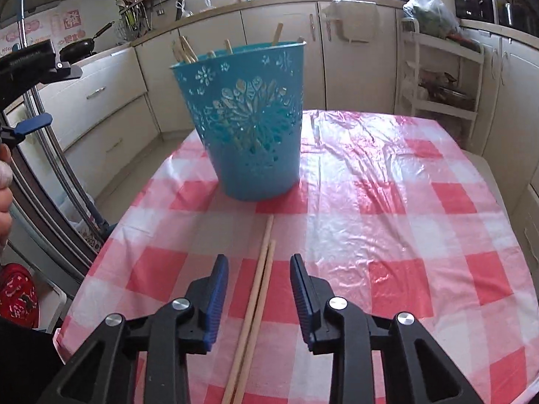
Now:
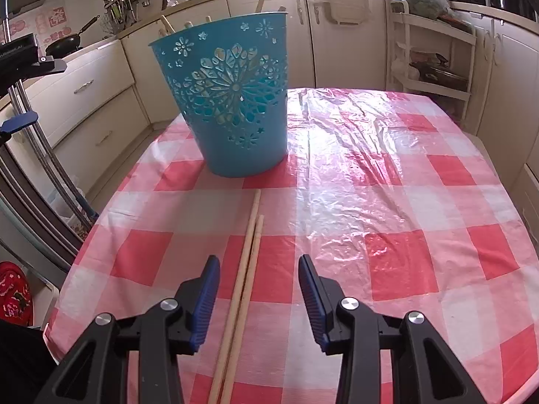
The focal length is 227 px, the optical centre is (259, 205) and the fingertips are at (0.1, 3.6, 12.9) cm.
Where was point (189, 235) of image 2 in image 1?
[203, 255]
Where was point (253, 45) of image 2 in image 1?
[272, 78]
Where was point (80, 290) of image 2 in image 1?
[94, 300]
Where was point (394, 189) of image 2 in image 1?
[398, 218]
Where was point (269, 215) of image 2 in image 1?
[280, 240]
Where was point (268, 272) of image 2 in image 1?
[279, 294]
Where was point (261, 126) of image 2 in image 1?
[276, 154]
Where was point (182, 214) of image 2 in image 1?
[197, 235]
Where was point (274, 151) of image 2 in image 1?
[287, 178]
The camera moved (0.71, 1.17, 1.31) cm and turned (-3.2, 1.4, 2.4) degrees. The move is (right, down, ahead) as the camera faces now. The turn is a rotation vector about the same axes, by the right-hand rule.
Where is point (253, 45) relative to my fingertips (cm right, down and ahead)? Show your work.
Match in image 1: (272, 78)
Lens distortion: too large to triangulate
Depth ≈ 14.0 cm
Right of the camera ≈ -0.5 cm
Down from the camera ≈ -12.1 cm
Offset = (right, down, depth) - fingertips = (-0.5, -12.1, 14.0) - (0.1, 3.6, 12.9) = (-0.6, -15.7, 1.1) cm
Would the fingertips close on that exact spot? no
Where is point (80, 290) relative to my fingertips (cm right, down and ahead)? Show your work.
Match in image 1: (94, 300)
Lens distortion: too large to triangulate
Depth ≈ 15.8 cm
Right of the camera ≈ -17.5 cm
Down from the camera ≈ 8.2 cm
Offset = (right, down, depth) - fingertips = (-17.5, 8.2, 15.8) - (0.1, 3.6, 12.9) = (-17.6, 4.6, 2.9) cm
Would the fingertips close on that exact spot? no
